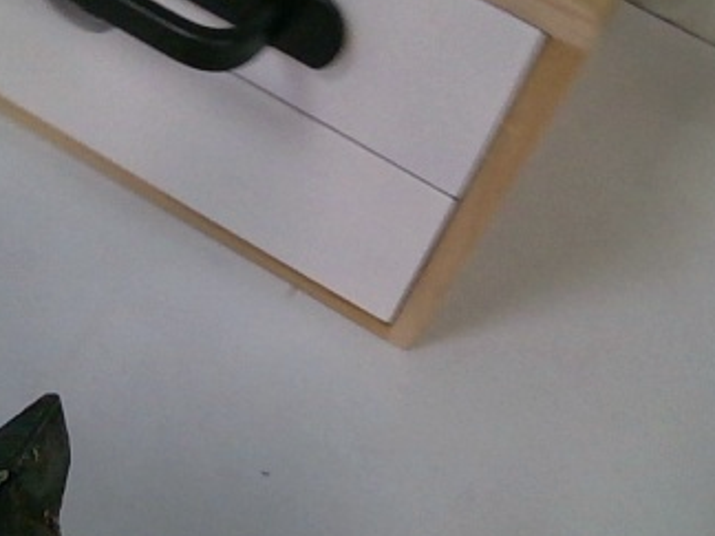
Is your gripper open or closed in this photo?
Can't tell; too little is visible

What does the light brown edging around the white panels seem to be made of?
Wood

The spot at [228, 404] to the spot @ [409, 69], how far? Give it in centimetres. Number only.
17.5

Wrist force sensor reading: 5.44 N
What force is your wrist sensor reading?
5.44 N

Quick one: depth of the spot at [643, 298]? Give it in centimetres. Number only.
44.4

How long would a straight line from the spot at [643, 298] to the spot at [316, 270] be? Give it in centimetres. Number only.
17.3

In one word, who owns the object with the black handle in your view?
Unknown

how far away is the spot @ [409, 69] from the camera in this shot
Give it in centimetres. Number only.
26.2

